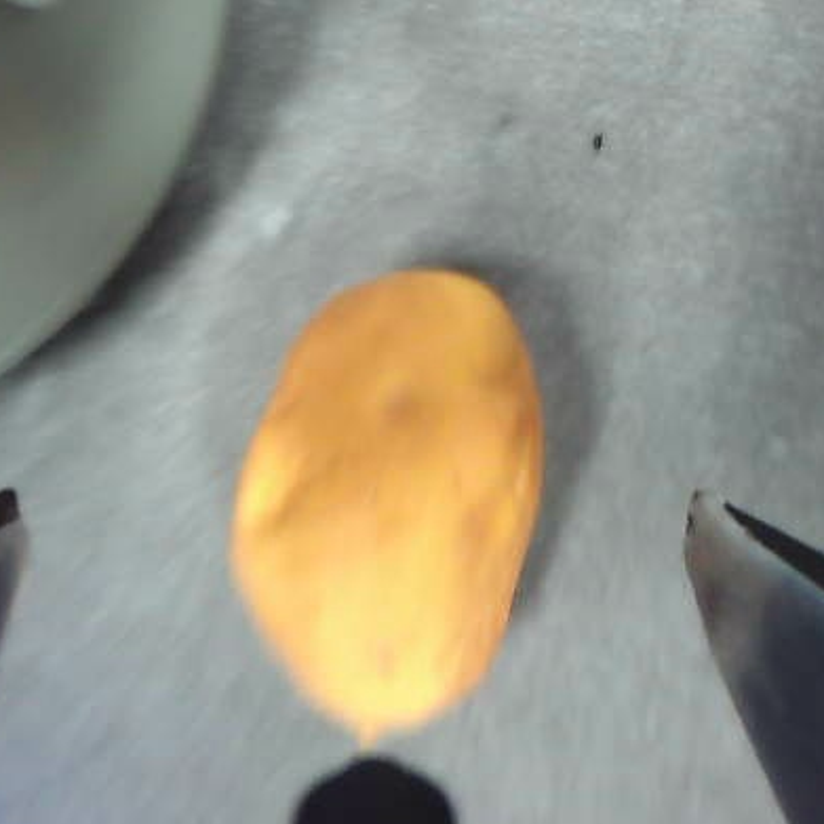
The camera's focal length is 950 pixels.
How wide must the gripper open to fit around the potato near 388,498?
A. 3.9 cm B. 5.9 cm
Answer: B
